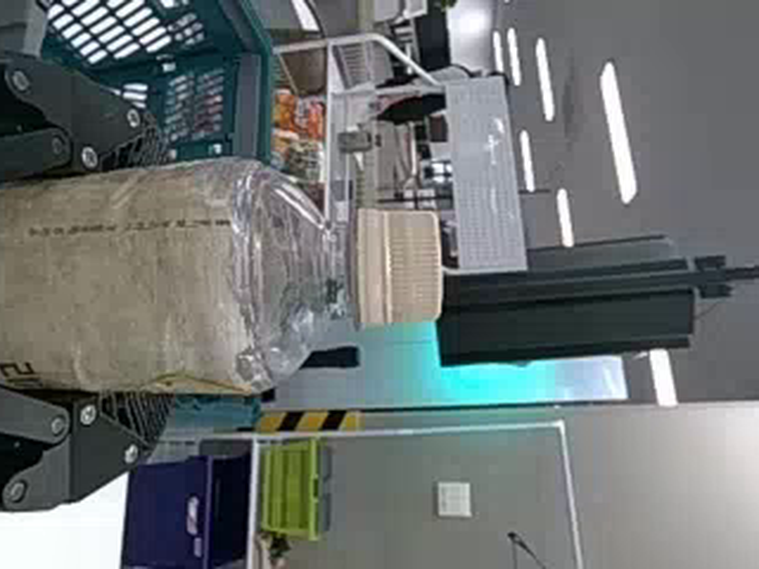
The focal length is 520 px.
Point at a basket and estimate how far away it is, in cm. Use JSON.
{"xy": [297, 461], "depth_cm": 189.0}
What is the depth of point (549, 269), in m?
1.511
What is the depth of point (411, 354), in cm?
225.7
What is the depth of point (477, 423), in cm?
211.8
